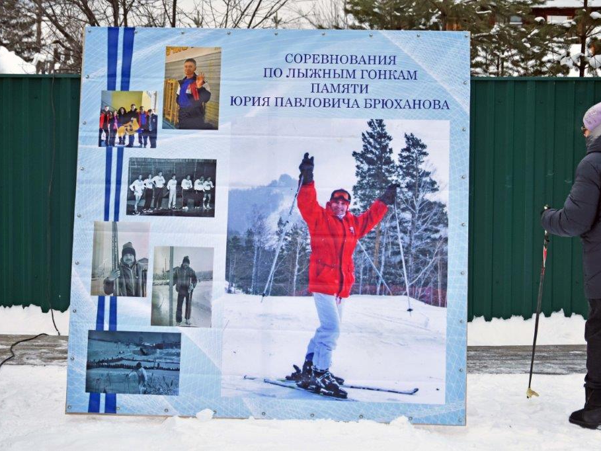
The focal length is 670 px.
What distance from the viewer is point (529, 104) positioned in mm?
5862

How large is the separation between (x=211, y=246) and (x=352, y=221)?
72cm

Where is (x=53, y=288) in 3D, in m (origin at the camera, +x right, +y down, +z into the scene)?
(-2.23, 0.57, 6.00)

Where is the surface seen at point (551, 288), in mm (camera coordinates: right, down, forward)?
(2230, 561, 5976)

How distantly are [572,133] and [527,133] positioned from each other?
0.39 m

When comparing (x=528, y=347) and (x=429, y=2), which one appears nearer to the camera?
(x=528, y=347)

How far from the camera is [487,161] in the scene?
19.3ft

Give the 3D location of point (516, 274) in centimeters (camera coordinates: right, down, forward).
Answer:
(190, 44, 594)

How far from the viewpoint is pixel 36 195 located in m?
5.95

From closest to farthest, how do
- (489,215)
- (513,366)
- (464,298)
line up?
(464,298) → (513,366) → (489,215)

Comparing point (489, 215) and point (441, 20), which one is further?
point (441, 20)

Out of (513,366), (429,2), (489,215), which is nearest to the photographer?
(513,366)

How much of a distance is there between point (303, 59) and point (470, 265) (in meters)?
3.27

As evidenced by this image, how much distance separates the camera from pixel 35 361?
15.4ft

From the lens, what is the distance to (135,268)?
3.32m

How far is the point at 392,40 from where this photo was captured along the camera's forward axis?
10.9ft

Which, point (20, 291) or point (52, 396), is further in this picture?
point (20, 291)

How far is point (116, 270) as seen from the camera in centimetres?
332

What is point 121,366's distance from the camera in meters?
3.32

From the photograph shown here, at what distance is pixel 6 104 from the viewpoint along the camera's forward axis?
591 cm

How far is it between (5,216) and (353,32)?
400 centimetres

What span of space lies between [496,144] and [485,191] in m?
0.42

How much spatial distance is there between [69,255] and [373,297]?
11.9 ft
